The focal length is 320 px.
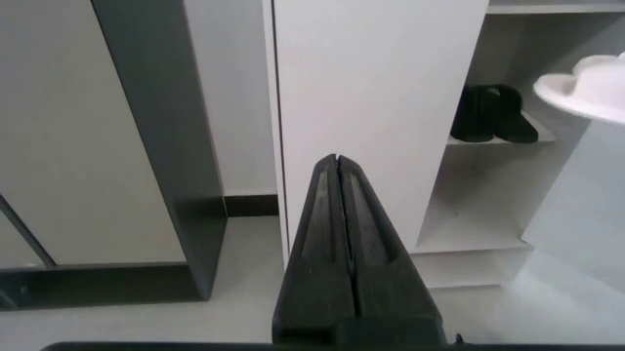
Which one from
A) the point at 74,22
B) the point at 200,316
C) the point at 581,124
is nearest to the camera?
the point at 74,22

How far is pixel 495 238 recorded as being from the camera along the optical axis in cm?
72.1

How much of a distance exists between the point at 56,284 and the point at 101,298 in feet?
0.327

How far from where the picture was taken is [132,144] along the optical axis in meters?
0.501

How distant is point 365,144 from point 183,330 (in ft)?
1.846

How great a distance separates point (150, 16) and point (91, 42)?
0.419 ft

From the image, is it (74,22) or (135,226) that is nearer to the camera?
(74,22)

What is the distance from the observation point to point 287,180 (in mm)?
600

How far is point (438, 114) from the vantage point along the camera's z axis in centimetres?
50.1

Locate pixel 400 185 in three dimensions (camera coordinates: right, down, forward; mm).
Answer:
(164, 9, 593)

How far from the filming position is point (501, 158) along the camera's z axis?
785mm

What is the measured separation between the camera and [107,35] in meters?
0.404

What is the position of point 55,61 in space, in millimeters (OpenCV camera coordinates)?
(-338, -157, 421)

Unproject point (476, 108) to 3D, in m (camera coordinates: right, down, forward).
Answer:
(0.339, -0.149, 0.662)

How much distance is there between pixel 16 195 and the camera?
21.43 inches

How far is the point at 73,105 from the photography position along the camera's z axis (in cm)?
45.8

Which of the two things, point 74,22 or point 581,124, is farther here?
point 581,124

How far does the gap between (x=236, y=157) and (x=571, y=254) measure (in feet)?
2.620

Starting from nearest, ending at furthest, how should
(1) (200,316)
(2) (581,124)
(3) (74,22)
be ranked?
(3) (74,22) < (2) (581,124) < (1) (200,316)

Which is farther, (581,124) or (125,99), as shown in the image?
(581,124)

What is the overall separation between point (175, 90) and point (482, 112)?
2.005 ft

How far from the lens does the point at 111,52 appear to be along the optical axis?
0.414 metres

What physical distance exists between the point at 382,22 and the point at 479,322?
2.258 feet
